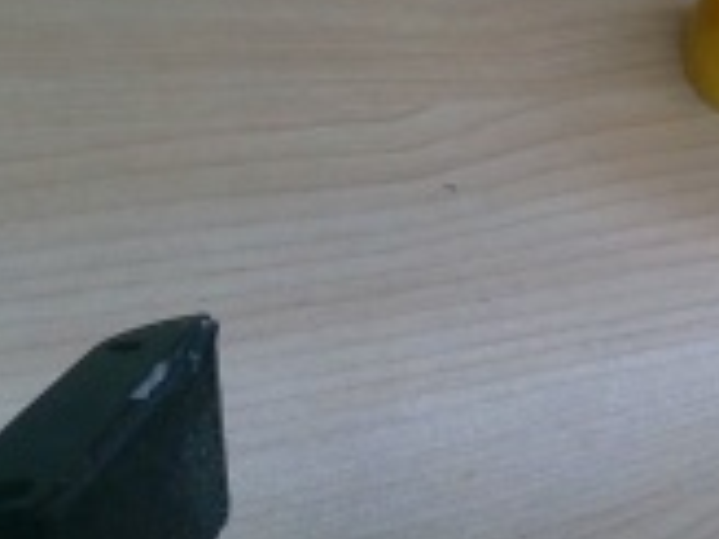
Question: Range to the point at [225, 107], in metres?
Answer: roughly 0.229 meters

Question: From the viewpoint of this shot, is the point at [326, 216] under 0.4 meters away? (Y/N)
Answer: Y

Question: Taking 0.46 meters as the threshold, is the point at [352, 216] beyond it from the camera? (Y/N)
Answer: N

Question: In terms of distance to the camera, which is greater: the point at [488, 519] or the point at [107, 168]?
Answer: the point at [107, 168]

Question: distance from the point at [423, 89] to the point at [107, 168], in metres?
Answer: roughly 0.077 meters

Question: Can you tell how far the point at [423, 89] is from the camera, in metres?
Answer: roughly 0.238 meters

